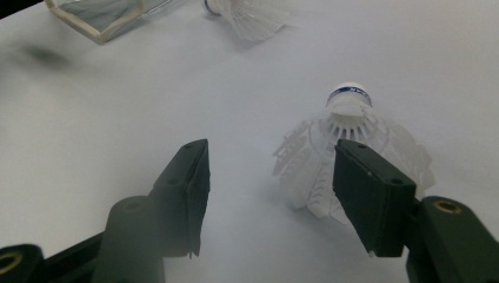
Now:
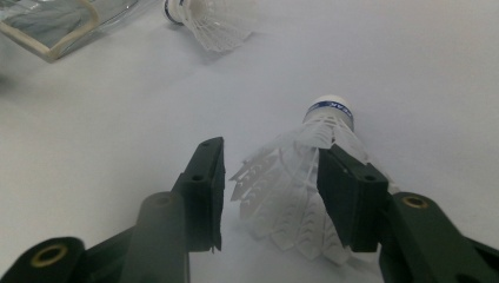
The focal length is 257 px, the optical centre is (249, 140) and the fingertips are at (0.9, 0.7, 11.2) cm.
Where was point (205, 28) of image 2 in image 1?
[240, 19]
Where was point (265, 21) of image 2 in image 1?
[295, 15]
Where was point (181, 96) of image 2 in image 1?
[216, 79]
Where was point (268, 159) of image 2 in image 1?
[300, 139]
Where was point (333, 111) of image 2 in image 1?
[353, 95]
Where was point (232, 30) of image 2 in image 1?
[265, 22]
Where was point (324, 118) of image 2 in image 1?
[344, 102]
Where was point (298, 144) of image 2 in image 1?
[323, 126]
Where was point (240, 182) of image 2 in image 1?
[280, 158]
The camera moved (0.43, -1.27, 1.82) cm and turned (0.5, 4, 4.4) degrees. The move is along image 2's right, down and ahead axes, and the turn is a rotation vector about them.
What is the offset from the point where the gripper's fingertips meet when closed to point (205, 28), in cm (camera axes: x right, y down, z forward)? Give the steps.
In image 1: (240, 19)
Lens distortion: small
Corrected for the turn = (240, 19) rotated by (-0.5, -4, -4.4) degrees = (213, 23)
Parallax in x = 213 − 205 = 8 px, too small to triangulate
Depth by eye ≈ 24.1 cm
Right of the camera = (x − centre x) × depth ÷ focal length = (205 − 249) × 24.1 ÷ 257 = -4.1 cm
Down from the camera = (y − centre y) × depth ÷ focal length = (28 − 140) × 24.1 ÷ 257 = -10.5 cm
From the fingertips = (right, down, depth) − fingertips = (-4.1, -10.5, 24.1) − (0.9, 0.7, 11.2) = (-5.0, -11.2, 12.9) cm
Is that point where the fingertips would close? no
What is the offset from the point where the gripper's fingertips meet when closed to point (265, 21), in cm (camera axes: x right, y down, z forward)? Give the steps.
In image 1: (295, 15)
Lens distortion: small
Corrected for the turn = (295, 15) rotated by (-0.5, -4, -4.4) degrees = (267, 16)
Parallax in y = 16 − 21 = -5 px, too small to triangulate
Depth by eye ≈ 24.3 cm
Right of the camera = (x − centre x) × depth ÷ focal length = (265 − 249) × 24.3 ÷ 257 = 1.5 cm
Down from the camera = (y − centre y) × depth ÷ focal length = (21 − 140) × 24.3 ÷ 257 = -11.3 cm
From the fingertips = (right, down, depth) − fingertips = (1.5, -11.3, 24.3) − (0.9, 0.7, 11.2) = (0.6, -12.0, 13.1) cm
Is that point where the fingertips would close? no
